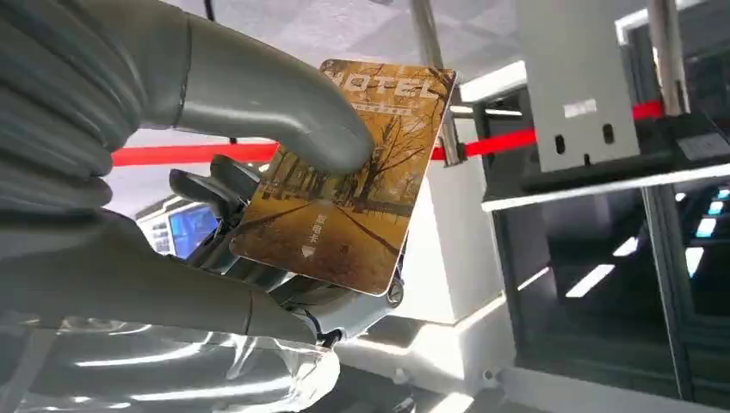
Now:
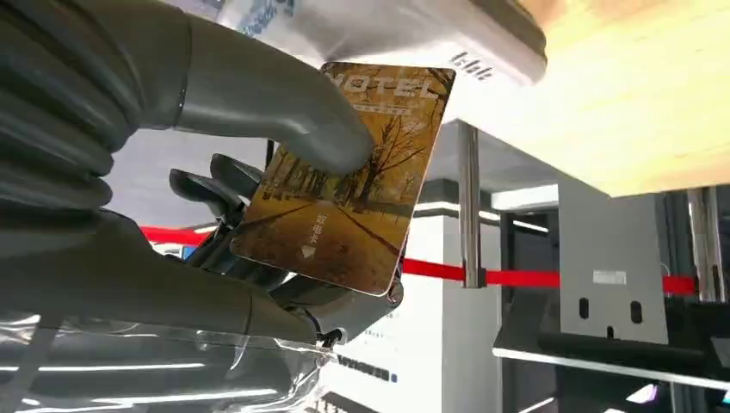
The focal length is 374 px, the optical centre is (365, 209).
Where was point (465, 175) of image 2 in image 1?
[426, 54]
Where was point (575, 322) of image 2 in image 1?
[554, 159]
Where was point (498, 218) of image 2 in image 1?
[471, 110]
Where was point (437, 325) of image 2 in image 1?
[432, 224]
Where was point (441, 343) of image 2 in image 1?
[438, 240]
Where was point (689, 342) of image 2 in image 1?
[658, 146]
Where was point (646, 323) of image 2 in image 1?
[618, 141]
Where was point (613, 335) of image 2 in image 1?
[589, 161]
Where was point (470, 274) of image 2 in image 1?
[449, 152]
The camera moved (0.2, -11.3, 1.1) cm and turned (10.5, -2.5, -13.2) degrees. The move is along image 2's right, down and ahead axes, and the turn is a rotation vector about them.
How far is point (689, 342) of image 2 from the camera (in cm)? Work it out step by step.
Match in image 1: (658, 146)
Lens distortion: small
Without the rotation = (658, 146) rotated by (-10.5, 2.5, 13.2) degrees = (685, 286)
Shift in y = 286 - 342 = -56 px
Pixels from centre = 286 - 209 = 77 px
Depth = (focal length * move down - pixels from centre * move ahead) / shift = (374 * (-11.3) - 77 * 1.1) / (-56) = (-4226.2 - 84.7) / (-56) = -4310.9 / (-56) = 77.0 cm
